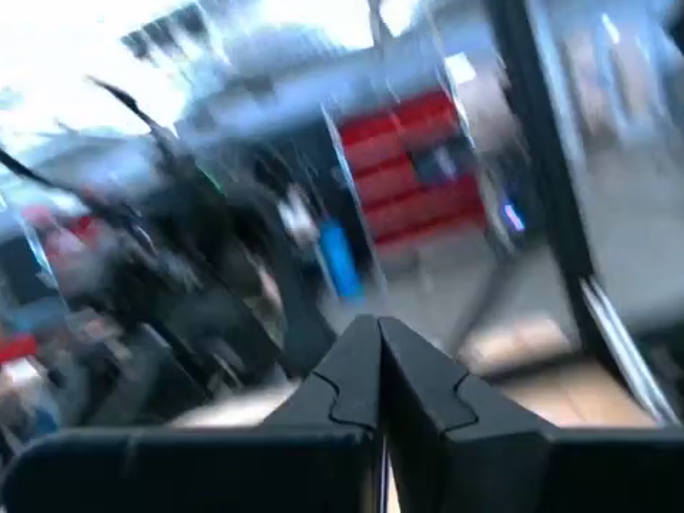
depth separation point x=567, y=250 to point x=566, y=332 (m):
0.099
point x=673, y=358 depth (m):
0.581
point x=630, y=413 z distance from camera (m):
0.494
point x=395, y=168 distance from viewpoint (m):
3.658
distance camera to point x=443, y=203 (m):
3.760
